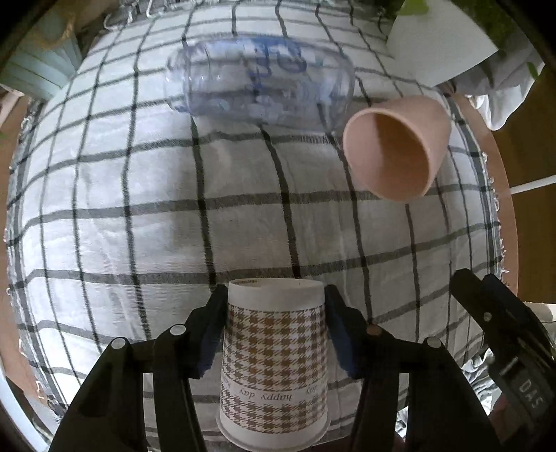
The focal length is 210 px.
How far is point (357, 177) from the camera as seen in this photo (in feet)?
0.53

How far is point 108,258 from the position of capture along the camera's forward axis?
0.13 m

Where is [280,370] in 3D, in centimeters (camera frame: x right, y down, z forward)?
(0.2, 5.6, 7.6)

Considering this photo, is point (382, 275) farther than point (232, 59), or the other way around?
point (382, 275)

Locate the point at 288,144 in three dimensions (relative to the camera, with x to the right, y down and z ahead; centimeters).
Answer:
(1.0, -7.1, 15.6)

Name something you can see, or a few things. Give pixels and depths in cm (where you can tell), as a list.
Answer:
- clear plastic cup (261,83)
- paper cup (275,362): 7.7 cm
- pink cup (396,146)

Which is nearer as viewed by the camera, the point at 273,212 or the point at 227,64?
the point at 227,64

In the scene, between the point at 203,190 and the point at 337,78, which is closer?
the point at 337,78

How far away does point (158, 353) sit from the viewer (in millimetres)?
56

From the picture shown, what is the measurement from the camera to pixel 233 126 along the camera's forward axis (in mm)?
148

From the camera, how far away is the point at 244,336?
84 mm

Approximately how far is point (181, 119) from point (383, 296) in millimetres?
224

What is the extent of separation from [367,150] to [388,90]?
122mm

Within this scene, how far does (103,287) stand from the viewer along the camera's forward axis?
125 millimetres

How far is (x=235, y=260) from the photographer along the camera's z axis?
0.473ft

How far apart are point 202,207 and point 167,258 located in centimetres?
4.4

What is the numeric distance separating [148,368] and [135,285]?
0.09 meters

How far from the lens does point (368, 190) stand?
16.2 centimetres
